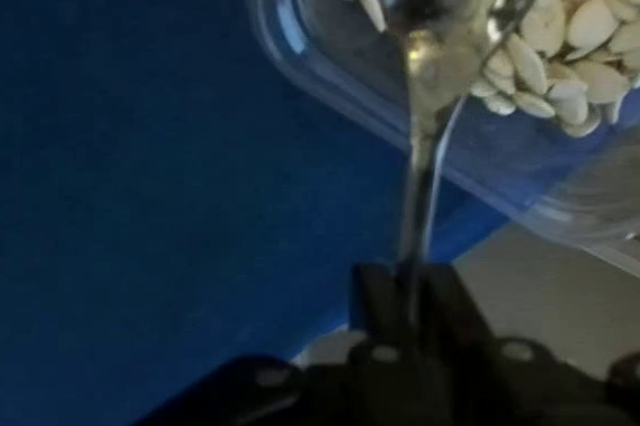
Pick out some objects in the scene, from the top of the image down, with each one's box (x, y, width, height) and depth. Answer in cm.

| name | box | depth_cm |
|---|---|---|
| pumpkin seed | [506, 34, 42, 62] | 24.2 |
| pumpkin seed | [572, 59, 59, 45] | 24.6 |

